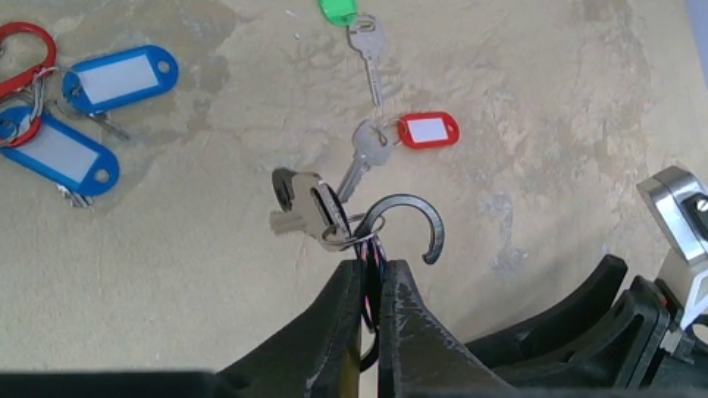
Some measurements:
If this photo were mirrored left-to-right, would the blue tag seen at (107, 82) then appear to the left of the red-tag key seen at (423, 131)? no
Pick the item nearer the photo's left edge: the blue tag seen at (107, 82) or the red-tag key seen at (423, 131)? the blue tag
